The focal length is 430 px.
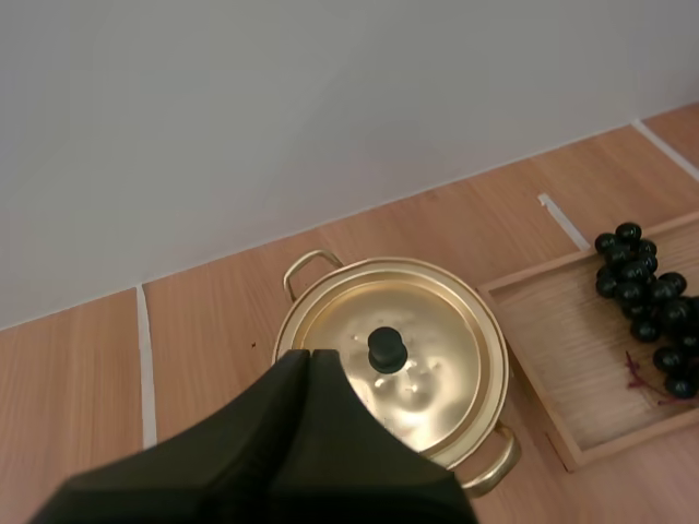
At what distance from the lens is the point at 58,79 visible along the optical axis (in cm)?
28.2

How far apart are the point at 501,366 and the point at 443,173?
9.96 inches

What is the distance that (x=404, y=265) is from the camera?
355 mm

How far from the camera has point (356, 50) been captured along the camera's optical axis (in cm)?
33.6

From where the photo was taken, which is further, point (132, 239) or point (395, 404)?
point (132, 239)

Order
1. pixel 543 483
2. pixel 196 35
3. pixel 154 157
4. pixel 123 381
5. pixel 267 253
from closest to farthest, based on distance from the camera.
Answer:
pixel 196 35, pixel 543 483, pixel 154 157, pixel 123 381, pixel 267 253

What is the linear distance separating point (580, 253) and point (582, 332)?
2.98 inches

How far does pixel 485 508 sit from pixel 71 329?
43.2cm

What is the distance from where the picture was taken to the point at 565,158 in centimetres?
50.0

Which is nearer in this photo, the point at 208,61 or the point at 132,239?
the point at 208,61

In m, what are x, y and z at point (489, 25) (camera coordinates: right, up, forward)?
(0.114, 0.194, 0.356)

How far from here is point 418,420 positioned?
0.286 metres

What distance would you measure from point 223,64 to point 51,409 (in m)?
0.353

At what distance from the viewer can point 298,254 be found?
0.467 meters

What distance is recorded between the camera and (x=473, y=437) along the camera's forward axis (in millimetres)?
273

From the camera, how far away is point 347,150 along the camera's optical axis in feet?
1.359

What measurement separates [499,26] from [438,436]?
0.331 m

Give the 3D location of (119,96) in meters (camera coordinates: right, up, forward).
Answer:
(-0.169, 0.115, 0.304)

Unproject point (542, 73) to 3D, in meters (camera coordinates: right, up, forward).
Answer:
(0.185, 0.180, 0.417)

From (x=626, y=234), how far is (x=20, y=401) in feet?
1.934

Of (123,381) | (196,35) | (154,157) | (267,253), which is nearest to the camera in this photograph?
(196,35)

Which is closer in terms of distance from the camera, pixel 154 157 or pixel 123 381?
pixel 154 157

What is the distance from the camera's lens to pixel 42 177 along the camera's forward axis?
33.2 cm
